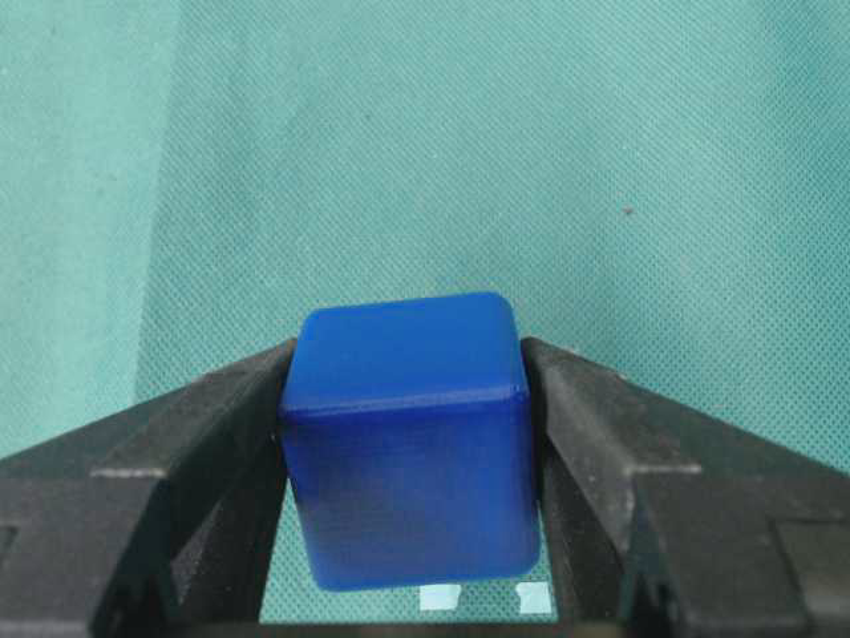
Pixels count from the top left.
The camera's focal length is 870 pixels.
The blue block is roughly 3.8 cm across.
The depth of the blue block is 13.3 cm.
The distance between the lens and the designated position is 19.5 cm.
